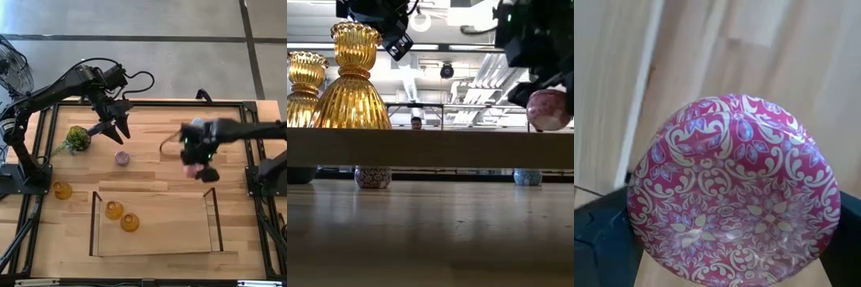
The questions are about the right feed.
What's the z-distance of the pink holder at (733,190) from the camera in centimetres?

7.8 cm

How far off is the point at (579,68) from the point at (769,132) in centimetres?

16.8 cm

distance from the pink holder at (733,190) to the point at (733,27) in centimetres?

16.9 cm

